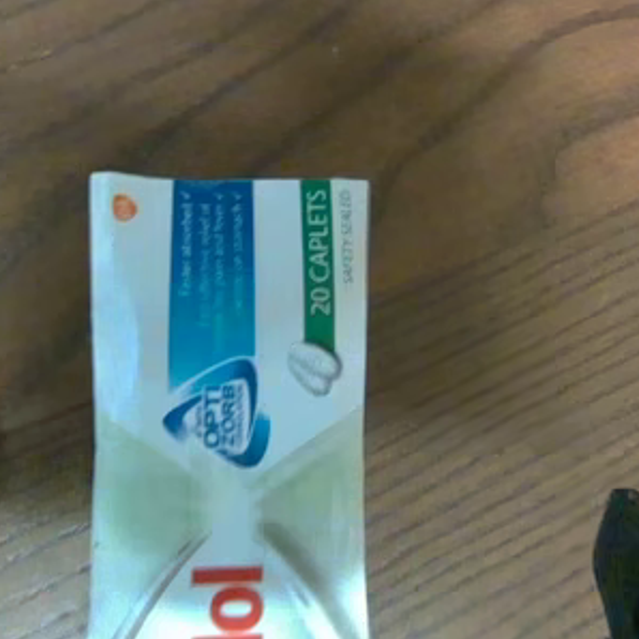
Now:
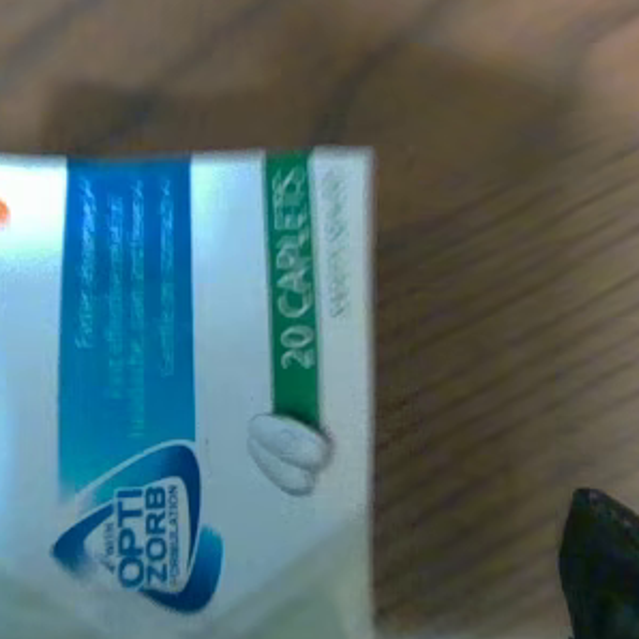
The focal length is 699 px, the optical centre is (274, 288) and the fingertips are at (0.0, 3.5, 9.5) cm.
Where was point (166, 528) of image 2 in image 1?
[234, 412]
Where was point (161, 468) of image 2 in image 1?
[233, 373]
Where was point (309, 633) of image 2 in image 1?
[324, 484]
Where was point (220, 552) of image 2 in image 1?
[268, 429]
